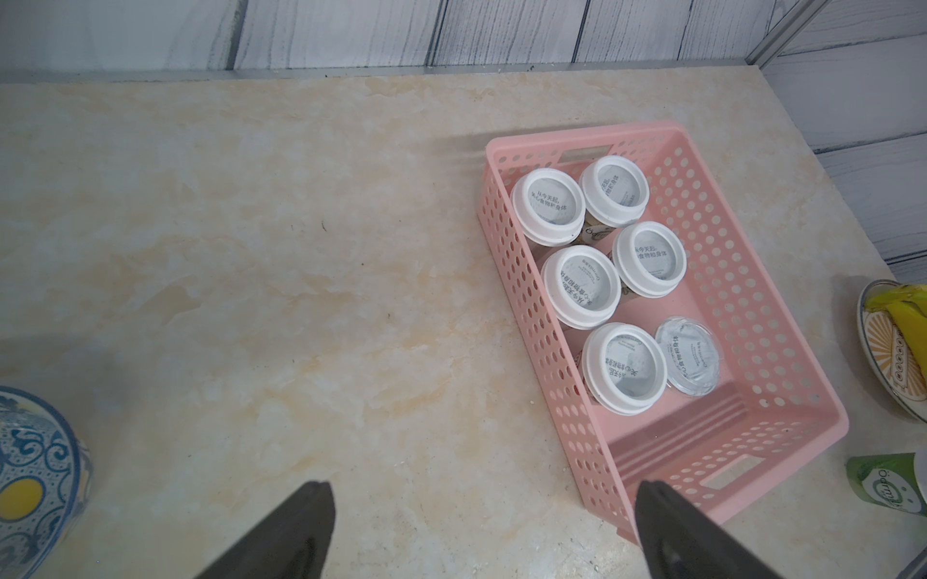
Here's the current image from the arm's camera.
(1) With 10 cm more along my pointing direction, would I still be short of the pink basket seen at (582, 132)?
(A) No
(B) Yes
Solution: B
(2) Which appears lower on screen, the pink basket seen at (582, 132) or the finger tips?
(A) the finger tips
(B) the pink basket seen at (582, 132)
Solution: A
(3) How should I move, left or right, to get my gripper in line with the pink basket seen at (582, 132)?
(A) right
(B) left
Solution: A
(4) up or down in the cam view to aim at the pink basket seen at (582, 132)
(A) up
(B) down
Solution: A
